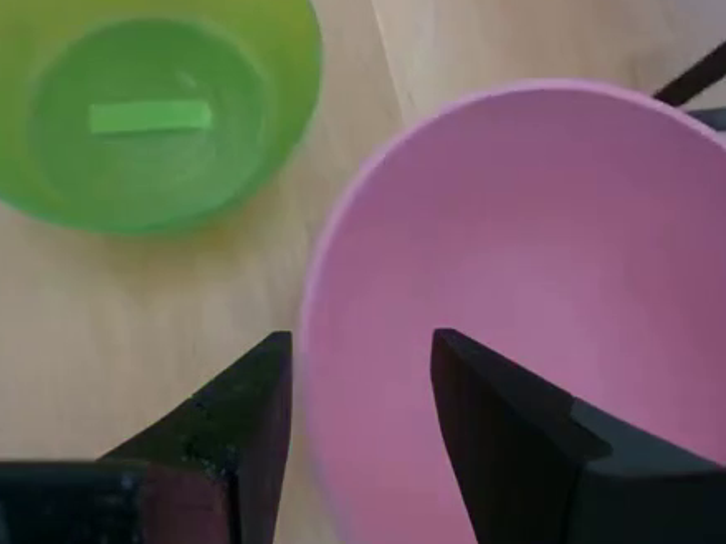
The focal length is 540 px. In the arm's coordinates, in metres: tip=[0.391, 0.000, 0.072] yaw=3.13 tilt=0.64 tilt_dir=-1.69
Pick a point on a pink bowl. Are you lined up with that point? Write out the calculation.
Pink bowl: pixel (561, 225)
Where the gripper would land if lowered vertically: (342, 360)
Gap right in the image ≈ 0.071 m
Gap up in the image ≈ 0.043 m
Image right, in the arm's axes = (cos(yaw), sin(yaw)) = (cos(3.13), sin(3.13)) = (-1.000, 0.012)
Image up, in the arm's axes = (-sin(yaw), cos(yaw)) = (-0.012, -1.000)
Move = gap right * image right + gap up * image up = 0.071 * (-1.000, 0.012) + 0.043 * (-0.012, -1.000) = (-0.072, -0.042) m
New position = tip + move = (0.391, 0.000) + (-0.072, -0.042) = (0.319, -0.042) m
Length of the move = sqrt((-0.072)^2 + (-0.042)^2) = 0.083 m
Lined up (within 0.02 m)? 0.083 >= 0.02, so no
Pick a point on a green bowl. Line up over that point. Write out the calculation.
Green bowl: pixel (119, 71)
Where the gripper would land if lowered vertically: (342, 360)
Gap right in the image ≈ -0.074 m
Gap up in the image ≈ 0.105 m
Image right, in the arm's axes = (cos(yaw), sin(yaw)) = (cos(3.13), sin(3.13)) = (-1.000, 0.012)
Image up, in the arm's axes = (-sin(yaw), cos(yaw)) = (-0.012, -1.000)
Move = gap right * image right + gap up * image up = -0.074 * (-1.000, 0.012) + 0.105 * (-0.012, -1.000) = (0.073, -0.106) m
New position = tip + move = (0.391, 0.000) + (0.073, -0.106) = (0.464, -0.106) m
Length of the move = sqrt(0.073^2 + (-0.106)^2) = 0.129 m
Already lined up (within 0.02 m)? 0.129 >= 0.02, so no
